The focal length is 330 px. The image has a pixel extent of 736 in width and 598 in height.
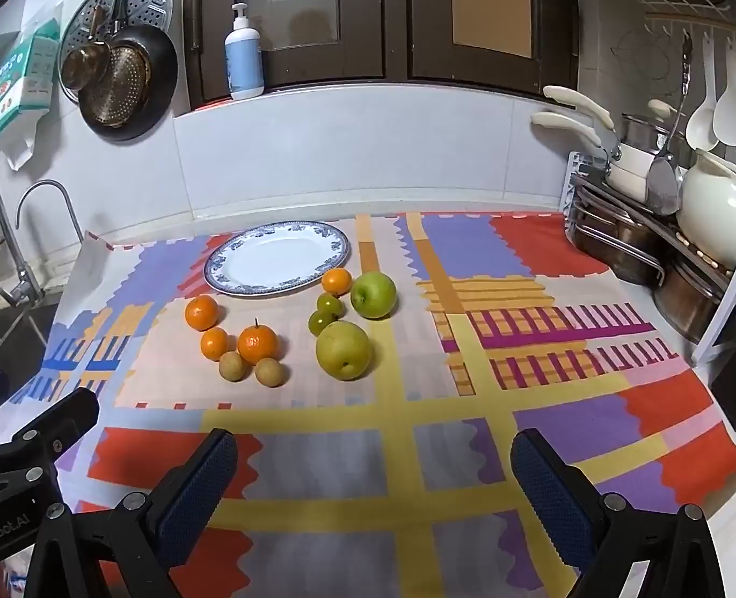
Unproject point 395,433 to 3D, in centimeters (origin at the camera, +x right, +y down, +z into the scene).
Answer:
(2.1, 10.5, 24.3)

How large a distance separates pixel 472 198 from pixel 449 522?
537 mm

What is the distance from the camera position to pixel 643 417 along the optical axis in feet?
0.738

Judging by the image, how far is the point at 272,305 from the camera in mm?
390

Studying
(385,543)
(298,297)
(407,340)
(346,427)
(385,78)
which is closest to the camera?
(385,543)

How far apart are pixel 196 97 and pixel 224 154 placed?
15.5 centimetres

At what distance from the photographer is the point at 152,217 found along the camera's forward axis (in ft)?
1.795

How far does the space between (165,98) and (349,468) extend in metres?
0.607

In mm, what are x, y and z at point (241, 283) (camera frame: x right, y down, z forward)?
(-171, -23, 427)

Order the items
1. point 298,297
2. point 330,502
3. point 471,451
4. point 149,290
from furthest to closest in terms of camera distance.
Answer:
point 149,290
point 298,297
point 471,451
point 330,502

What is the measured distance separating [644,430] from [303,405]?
32.6 cm

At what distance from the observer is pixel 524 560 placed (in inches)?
5.74

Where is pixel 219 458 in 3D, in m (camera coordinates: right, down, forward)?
(-0.043, 0.044, 0.080)

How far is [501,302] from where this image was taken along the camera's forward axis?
38.4 cm

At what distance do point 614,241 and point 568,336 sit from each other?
212 millimetres

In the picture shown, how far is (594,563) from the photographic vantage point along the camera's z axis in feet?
0.122

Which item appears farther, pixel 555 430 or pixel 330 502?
pixel 555 430

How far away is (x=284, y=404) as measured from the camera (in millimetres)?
270

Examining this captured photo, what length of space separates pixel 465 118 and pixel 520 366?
16.70 inches

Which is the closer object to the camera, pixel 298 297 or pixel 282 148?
pixel 298 297

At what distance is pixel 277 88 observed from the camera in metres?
0.496

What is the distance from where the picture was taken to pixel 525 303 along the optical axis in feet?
1.247

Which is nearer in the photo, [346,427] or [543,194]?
[346,427]
